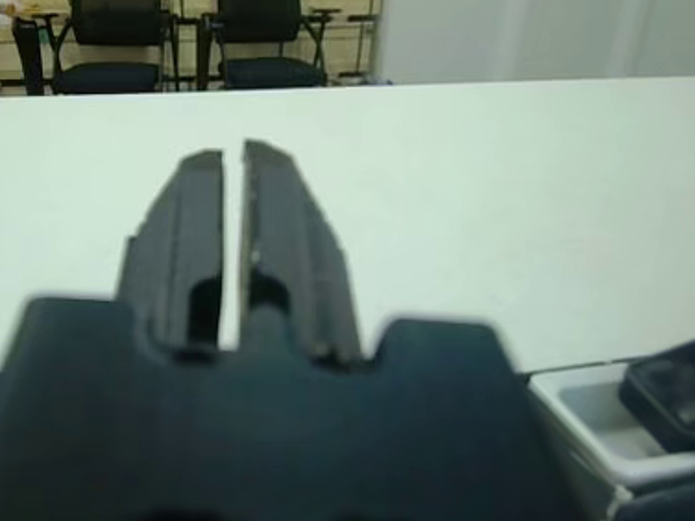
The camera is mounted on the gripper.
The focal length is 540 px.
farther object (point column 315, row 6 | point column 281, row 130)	point column 315, row 6
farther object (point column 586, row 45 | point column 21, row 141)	point column 586, row 45
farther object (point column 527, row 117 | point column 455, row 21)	point column 455, row 21
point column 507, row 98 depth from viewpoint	69.0 cm
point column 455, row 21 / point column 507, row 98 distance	249.3 cm
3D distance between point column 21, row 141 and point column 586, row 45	322.1 cm
